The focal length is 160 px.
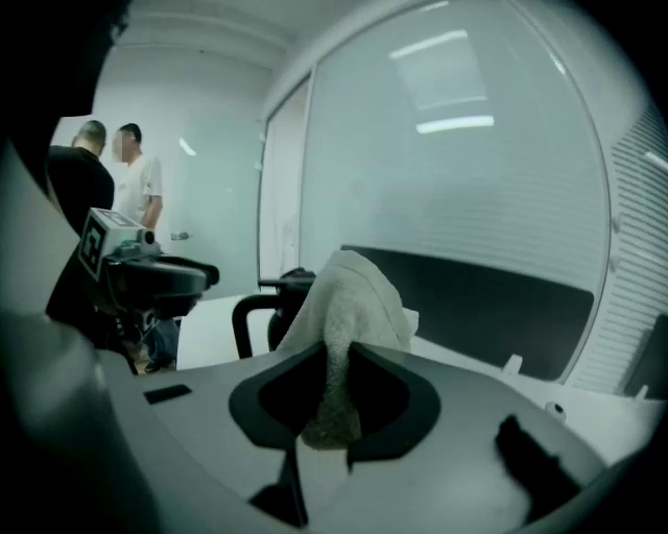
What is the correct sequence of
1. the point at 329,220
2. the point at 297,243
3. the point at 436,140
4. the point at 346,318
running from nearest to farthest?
1. the point at 346,318
2. the point at 436,140
3. the point at 329,220
4. the point at 297,243

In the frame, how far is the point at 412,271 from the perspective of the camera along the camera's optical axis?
437mm

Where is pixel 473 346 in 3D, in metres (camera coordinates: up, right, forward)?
(-0.218, 0.373, 0.315)

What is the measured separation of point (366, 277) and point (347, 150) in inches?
29.64

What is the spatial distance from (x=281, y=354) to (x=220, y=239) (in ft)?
6.459

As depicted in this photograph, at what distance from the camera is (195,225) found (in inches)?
52.72

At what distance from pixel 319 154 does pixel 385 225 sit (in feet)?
1.954

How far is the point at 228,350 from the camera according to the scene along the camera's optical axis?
13.24 inches

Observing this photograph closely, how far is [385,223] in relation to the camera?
0.549 m

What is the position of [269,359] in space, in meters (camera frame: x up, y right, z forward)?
(-0.051, -0.036, 0.075)

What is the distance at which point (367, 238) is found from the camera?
611mm

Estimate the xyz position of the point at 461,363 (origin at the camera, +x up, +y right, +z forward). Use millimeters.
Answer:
(-261, 339, 312)

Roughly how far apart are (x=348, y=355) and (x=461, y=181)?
1.714 ft

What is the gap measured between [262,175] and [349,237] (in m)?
1.738

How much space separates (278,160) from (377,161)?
1.920m

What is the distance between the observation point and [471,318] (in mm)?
322

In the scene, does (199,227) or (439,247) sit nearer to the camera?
(439,247)

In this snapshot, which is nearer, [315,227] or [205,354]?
[205,354]

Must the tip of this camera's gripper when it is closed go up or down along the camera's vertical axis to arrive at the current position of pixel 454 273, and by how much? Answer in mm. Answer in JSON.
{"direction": "up", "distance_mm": 33}

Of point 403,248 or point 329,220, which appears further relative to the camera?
point 329,220

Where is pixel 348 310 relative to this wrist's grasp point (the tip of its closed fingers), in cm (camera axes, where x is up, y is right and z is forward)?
(2.2, 1.6, 0.1)

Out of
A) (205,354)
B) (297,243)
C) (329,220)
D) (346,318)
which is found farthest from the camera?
(297,243)

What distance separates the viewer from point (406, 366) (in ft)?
0.218

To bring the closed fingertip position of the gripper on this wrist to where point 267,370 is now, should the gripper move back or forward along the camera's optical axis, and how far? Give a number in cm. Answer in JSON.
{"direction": "back", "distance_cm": 4.4}

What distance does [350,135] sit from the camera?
0.613 metres

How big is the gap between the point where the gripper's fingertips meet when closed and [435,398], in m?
0.079

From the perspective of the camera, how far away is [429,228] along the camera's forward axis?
43.6 cm
